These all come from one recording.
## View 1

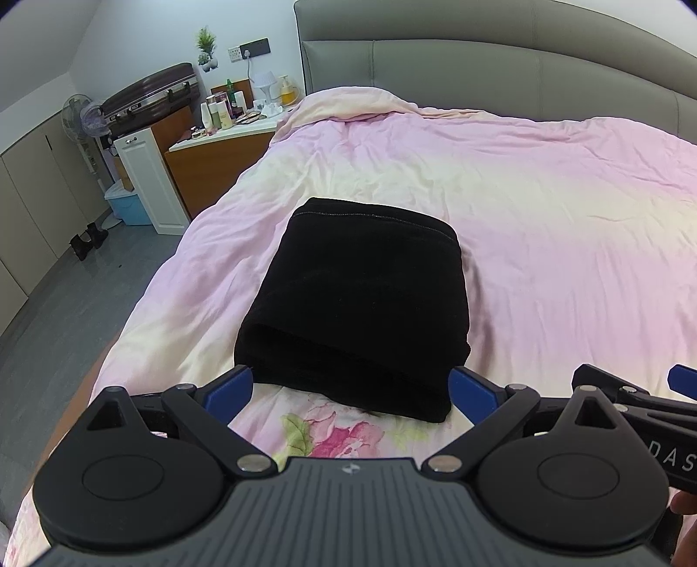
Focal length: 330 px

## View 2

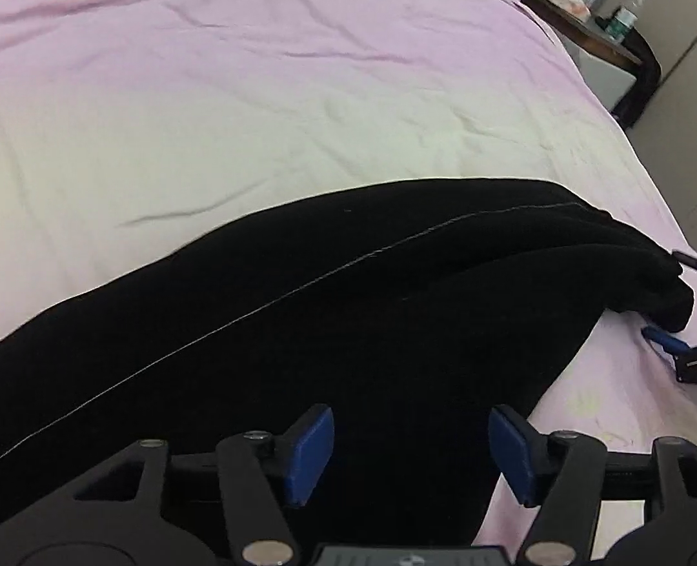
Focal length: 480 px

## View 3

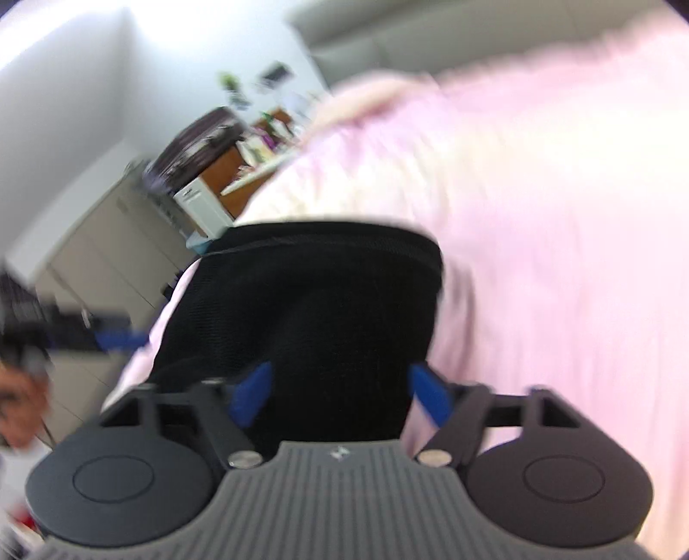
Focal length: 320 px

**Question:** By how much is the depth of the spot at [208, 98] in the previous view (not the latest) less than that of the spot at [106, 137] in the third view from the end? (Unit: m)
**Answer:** 1.21 m

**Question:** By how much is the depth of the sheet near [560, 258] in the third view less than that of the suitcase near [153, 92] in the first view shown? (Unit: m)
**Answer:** 1.00 m

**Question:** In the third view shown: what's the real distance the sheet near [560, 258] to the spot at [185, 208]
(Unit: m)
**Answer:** 2.14 m

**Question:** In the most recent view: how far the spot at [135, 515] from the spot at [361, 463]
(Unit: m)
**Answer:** 0.04 m

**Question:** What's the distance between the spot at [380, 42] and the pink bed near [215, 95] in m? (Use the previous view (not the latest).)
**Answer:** 0.24 m

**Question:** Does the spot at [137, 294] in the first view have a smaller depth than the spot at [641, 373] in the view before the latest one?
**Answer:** no

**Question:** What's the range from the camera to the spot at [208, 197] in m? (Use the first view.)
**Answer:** 1.61 m

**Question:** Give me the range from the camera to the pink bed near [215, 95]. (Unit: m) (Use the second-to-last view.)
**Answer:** 0.42 m

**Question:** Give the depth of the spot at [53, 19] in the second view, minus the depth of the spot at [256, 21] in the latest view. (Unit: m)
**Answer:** -0.77 m

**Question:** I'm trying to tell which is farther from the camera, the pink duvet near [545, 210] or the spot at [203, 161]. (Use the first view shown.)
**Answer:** the spot at [203, 161]

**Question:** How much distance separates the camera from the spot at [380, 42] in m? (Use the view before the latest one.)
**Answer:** 0.55 m

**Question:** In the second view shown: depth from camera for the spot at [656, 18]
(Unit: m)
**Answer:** 1.25 m

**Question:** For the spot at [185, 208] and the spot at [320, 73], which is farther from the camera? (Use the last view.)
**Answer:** the spot at [185, 208]

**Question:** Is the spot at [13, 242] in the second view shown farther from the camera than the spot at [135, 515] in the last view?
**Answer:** yes

